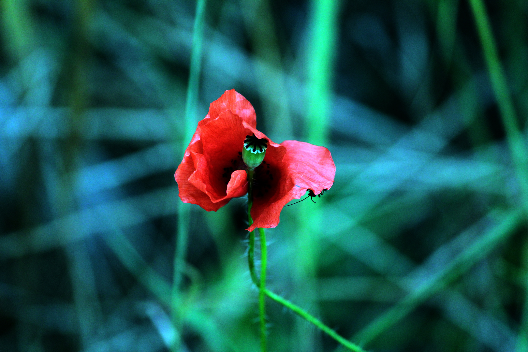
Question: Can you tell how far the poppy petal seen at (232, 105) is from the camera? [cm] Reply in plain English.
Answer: The poppy petal seen at (232, 105) appears at a camera distance of 20.7 centimetres.

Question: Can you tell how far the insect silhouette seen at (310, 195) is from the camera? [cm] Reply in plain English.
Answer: The insect silhouette seen at (310, 195) appears at a camera distance of 18.9 centimetres.

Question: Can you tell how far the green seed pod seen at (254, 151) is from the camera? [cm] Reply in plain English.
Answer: The green seed pod seen at (254, 151) appears at a camera distance of 19.1 centimetres.

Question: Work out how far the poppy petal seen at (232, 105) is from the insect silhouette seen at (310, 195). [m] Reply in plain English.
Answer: A straight line from the poppy petal seen at (232, 105) to the insect silhouette seen at (310, 195) would be 0.048 metres long.

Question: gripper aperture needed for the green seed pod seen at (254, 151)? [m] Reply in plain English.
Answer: The estimated width of the green seed pod seen at (254, 151) is 0.008 metres.

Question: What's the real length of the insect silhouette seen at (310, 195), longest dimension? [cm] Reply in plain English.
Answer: From one end to the other, the insect silhouette seen at (310, 195) is roughly 1.6 centimetres.

